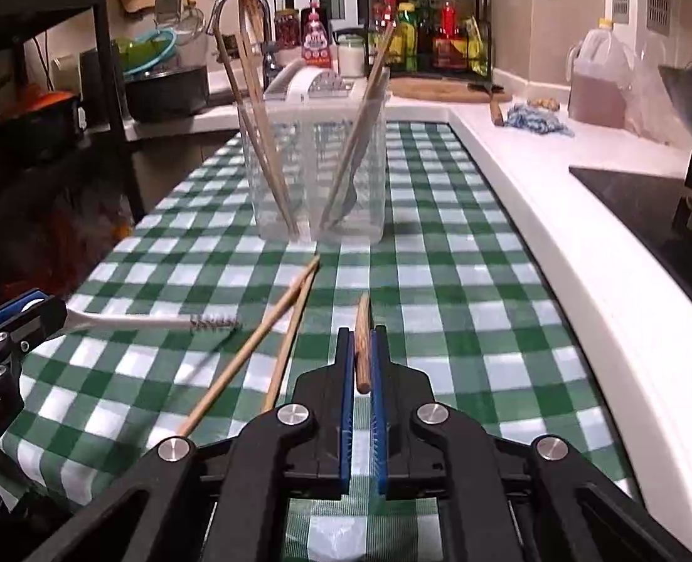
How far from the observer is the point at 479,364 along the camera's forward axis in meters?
0.265

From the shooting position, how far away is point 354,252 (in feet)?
1.297

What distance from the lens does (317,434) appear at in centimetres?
7.9

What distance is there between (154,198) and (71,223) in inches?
9.93

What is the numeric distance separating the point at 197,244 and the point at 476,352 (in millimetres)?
321

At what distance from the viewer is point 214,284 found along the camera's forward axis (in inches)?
14.15

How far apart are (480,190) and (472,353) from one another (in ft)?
1.016

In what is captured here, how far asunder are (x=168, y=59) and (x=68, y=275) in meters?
0.841

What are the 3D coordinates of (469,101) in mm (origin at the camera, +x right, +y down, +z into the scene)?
(283, -409, 781)

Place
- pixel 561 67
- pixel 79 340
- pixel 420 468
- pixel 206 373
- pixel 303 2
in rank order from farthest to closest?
pixel 303 2 > pixel 561 67 > pixel 79 340 > pixel 206 373 > pixel 420 468

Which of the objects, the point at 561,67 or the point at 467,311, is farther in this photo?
the point at 561,67

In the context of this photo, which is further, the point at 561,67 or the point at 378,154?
the point at 561,67

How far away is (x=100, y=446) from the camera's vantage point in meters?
0.211

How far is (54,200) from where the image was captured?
686mm

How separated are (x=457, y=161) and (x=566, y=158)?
195 millimetres

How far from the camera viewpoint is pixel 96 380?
259 millimetres

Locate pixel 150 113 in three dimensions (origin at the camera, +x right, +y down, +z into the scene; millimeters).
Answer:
(-458, -376, 749)

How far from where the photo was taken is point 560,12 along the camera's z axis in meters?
0.656

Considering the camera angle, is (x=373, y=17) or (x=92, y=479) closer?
(x=92, y=479)

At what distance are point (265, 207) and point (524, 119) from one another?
1.598ft

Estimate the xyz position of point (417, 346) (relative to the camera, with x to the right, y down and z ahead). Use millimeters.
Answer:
(54, 50, 286)

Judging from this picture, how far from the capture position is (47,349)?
28.2 cm

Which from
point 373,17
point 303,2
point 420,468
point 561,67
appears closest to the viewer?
point 420,468
